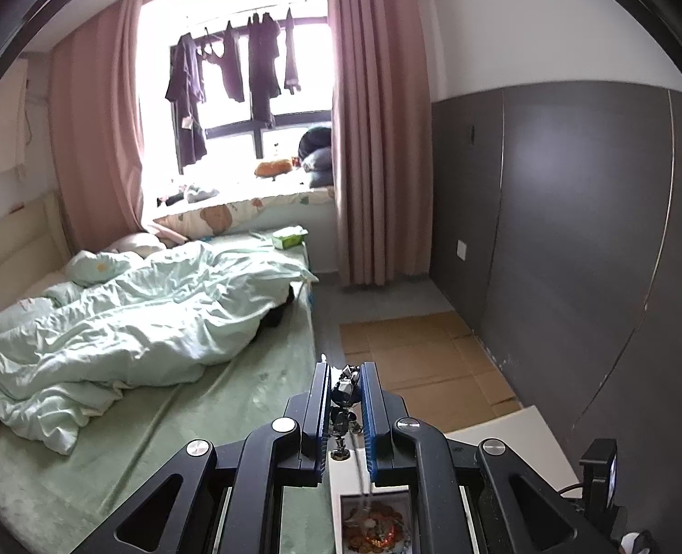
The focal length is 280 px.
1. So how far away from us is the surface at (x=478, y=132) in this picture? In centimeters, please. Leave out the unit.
106.0
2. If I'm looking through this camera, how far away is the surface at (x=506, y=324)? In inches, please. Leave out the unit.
41.2
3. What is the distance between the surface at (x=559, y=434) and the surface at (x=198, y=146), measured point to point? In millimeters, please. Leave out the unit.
2628
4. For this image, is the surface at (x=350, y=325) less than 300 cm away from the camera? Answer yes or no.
yes
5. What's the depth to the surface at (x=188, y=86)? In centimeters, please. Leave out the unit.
144.2
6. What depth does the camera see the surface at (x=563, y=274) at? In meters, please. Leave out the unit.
0.702
